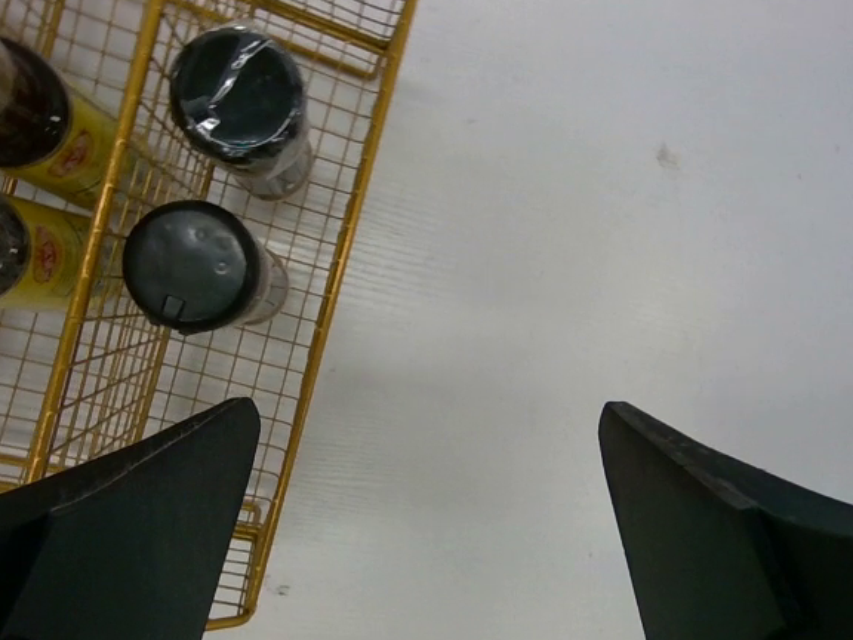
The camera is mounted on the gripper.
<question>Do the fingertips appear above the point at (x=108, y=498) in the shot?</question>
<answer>yes</answer>
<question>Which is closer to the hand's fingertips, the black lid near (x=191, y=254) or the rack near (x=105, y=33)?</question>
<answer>black lid</answer>
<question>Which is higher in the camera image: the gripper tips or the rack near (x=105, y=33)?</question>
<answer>the rack near (x=105, y=33)</answer>
